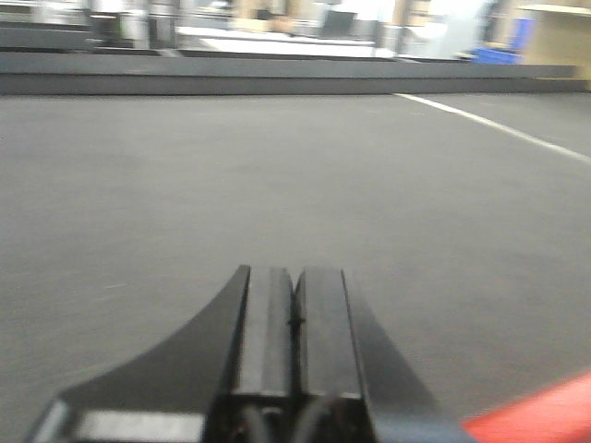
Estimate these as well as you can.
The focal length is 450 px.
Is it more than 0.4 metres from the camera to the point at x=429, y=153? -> Yes
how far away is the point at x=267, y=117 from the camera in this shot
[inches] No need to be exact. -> Roughly 34 inches
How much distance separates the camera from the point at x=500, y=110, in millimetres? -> Roughly 1064 millimetres
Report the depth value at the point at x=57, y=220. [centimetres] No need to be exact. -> Roughly 46 centimetres
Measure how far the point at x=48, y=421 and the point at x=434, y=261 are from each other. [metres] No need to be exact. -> Roughly 0.45 metres
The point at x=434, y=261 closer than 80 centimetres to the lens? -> Yes
